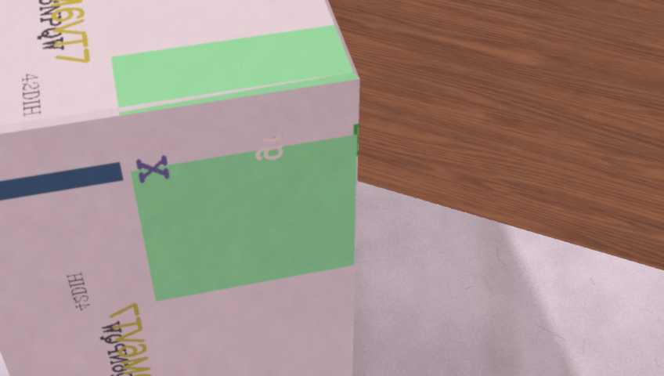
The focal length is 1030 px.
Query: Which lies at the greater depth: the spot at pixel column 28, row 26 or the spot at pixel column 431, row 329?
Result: The spot at pixel column 431, row 329
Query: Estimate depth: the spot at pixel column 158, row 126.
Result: 5.8 in
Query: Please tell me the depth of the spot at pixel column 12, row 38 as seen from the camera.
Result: 6.1 in
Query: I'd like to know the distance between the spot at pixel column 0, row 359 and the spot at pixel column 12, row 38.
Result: 8.6 in
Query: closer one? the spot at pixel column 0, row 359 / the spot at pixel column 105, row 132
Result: The spot at pixel column 105, row 132
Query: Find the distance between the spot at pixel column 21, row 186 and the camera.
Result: 5.8 in
